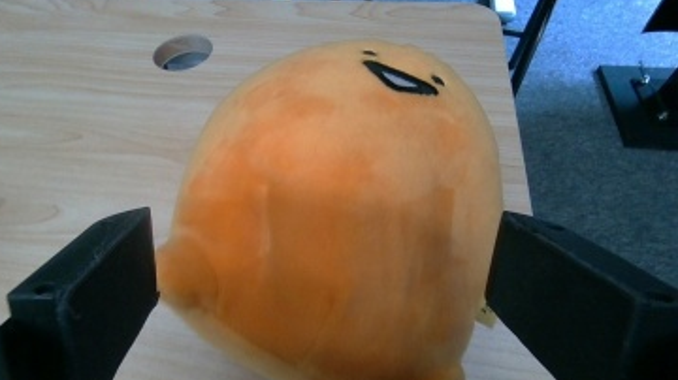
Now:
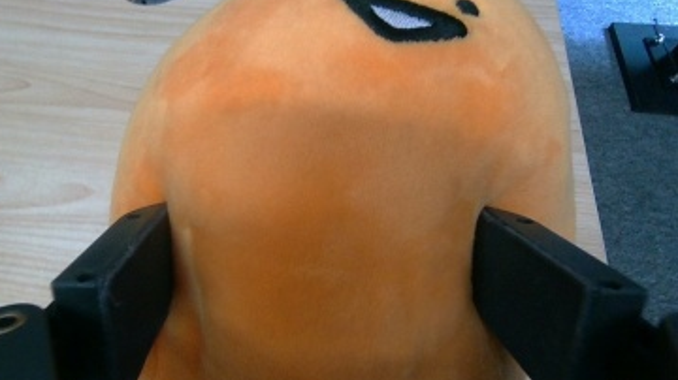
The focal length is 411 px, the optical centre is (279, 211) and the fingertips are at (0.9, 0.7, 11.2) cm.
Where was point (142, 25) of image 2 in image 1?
[170, 87]
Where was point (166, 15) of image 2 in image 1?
[190, 79]
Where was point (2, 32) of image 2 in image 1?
[59, 95]
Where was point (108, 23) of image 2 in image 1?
[143, 86]
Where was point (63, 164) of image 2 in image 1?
[110, 199]
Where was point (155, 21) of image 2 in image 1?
[181, 84]
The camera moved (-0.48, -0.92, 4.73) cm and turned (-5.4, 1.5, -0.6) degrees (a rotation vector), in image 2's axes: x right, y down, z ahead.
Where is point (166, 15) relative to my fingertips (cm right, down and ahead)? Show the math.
Same point in image 1: (190, 79)
Lens distortion: small
With the camera's turn undone = (190, 79) rotated by (5.4, -1.5, 0.6) degrees = (177, 33)
Parallax in y = 33 - 15 = 18 px
Pixels from centre = 33 - 211 = -178 px
Depth = (focal length * move down - pixels from centre * move ahead) / parallax = (411 * (-0.92) - (-178) * 4.73) / 18 = (-378.12 - (-841.94)) / 18 = 463.82 / 18 = 25.8 cm
Right of the camera = (x - centre x) * depth / focal length = (166 - 279) * 25.8 / 411 = -7.1 cm
Down from the camera = (y - centre y) * depth / focal length = (15 - 211) * 25.8 / 411 = -12.3 cm
Offset = (right, down, depth) - fingertips = (-7.1, -12.3, 25.8) - (0.9, 0.7, 11.2) = (-8.0, -13.0, 14.6) cm
If I closed now, would that point be between the fingertips? no
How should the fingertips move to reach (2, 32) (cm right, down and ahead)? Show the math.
Same point in image 1: (59, 95)
Lens distortion: small
With the camera's turn undone = (59, 95) rotated by (5.4, -1.5, 0.6) degrees = (39, 47)
Parallax in x = 39 - 2 = 37 px
Pixels from centre = 39 - 279 = -240 px
Depth = (focal length * move right - pixels from centre * move ahead) / parallax = (411 * (-0.48) - (-240) * 4.73) / 37 = (-197.28 - (-1135.2)) / 37 = 937.92 / 37 = 25.3 cm
Right of the camera ~ -17.3 cm
Down from the camera ~ -11.2 cm
Offset = (right, down, depth) - fingertips = (-17.3, -11.2, 25.3) - (0.9, 0.7, 11.2) = (-18.2, -11.9, 14.1) cm
If I closed now, would that point be between the fingertips? no
